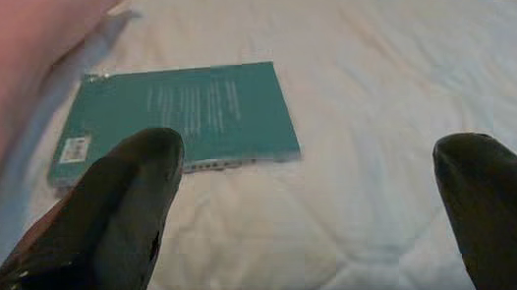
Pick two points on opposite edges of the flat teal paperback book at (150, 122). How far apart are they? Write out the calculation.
Actual span ≈ 22.7 cm
Edges: (61, 134), (286, 104)
Apparent span = √((286 − 61)² + (134 − 104)²) = 227 px
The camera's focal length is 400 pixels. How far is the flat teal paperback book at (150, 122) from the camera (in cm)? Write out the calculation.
Distance from the camera = focal length × actual span ÷ apparent span = 400 × 22.7 ÷ 227 = 40.0 cm
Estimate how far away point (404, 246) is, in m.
0.32
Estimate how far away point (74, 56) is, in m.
0.53
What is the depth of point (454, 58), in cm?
52.2
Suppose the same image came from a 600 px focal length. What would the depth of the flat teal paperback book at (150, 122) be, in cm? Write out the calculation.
Distance from the camera = focal length × actual span ÷ apparent span = 600 × 22.7 ÷ 227 = 60.0 cm
